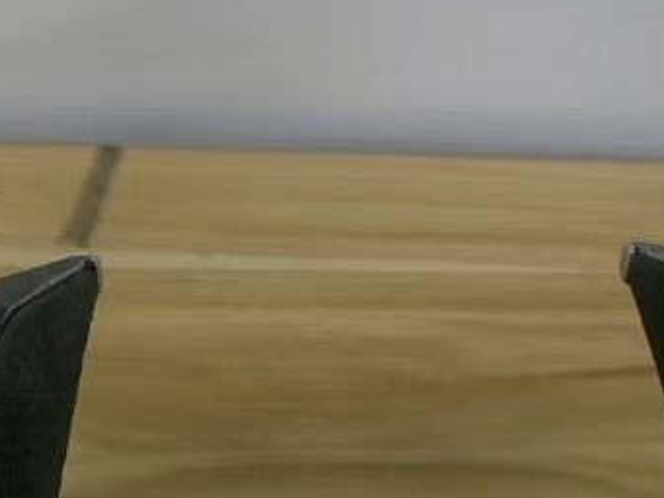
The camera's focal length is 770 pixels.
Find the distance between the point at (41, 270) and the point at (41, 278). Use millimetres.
6 millimetres

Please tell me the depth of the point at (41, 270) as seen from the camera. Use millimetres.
93 millimetres

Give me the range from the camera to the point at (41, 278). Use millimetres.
87 millimetres

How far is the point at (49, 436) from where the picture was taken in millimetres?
81 millimetres

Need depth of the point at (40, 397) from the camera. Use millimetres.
79 millimetres

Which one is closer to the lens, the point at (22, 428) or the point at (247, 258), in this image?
the point at (22, 428)

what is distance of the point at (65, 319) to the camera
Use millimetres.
88 millimetres

